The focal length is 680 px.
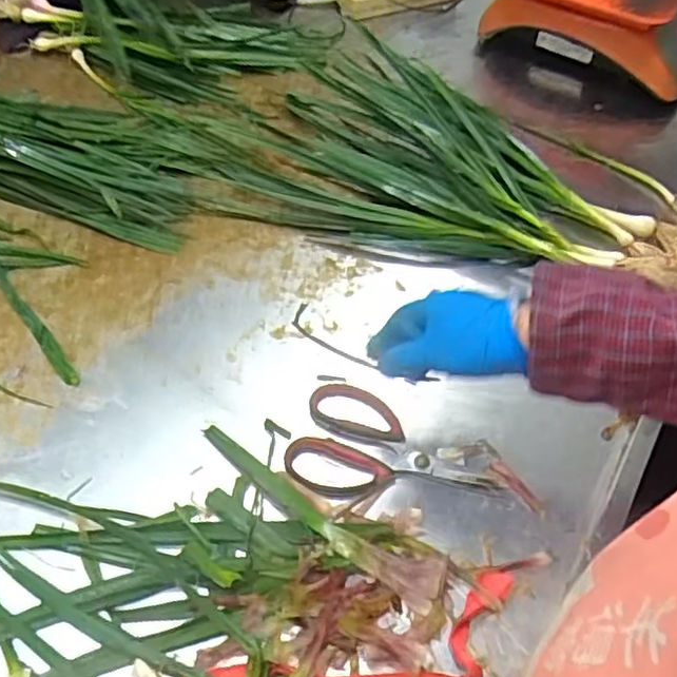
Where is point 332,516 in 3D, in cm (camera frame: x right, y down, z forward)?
(-0.4, 14.7, 56.3)

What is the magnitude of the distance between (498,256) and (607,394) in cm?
31.5

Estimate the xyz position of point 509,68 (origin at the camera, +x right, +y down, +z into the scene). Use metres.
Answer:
(0.244, -0.384, 0.951)

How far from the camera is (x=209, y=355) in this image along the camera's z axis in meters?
0.671

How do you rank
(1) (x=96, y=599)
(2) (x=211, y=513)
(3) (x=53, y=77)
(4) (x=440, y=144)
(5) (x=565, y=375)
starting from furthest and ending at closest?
(3) (x=53, y=77) > (4) (x=440, y=144) > (2) (x=211, y=513) > (1) (x=96, y=599) > (5) (x=565, y=375)

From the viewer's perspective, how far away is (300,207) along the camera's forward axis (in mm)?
772

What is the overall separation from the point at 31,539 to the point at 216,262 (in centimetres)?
32.9

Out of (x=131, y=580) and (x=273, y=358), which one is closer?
(x=131, y=580)

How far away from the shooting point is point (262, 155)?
2.737 ft

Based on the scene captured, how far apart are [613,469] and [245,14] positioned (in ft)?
2.670

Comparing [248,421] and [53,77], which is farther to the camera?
[53,77]

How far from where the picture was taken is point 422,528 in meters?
0.567

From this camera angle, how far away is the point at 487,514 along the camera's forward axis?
1.883 feet

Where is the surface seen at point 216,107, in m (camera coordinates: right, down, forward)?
(-0.156, -0.299, 0.883)

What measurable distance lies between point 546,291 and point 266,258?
0.373m

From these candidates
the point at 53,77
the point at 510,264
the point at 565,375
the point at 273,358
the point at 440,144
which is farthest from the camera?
the point at 53,77

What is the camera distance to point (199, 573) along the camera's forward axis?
52.7 cm

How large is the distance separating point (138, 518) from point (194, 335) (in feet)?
0.615

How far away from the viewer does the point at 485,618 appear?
520mm

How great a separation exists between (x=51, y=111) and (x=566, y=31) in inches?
26.32

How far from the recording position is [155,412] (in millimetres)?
640

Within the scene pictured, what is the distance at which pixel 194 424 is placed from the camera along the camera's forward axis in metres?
0.632

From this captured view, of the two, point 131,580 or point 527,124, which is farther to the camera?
point 527,124
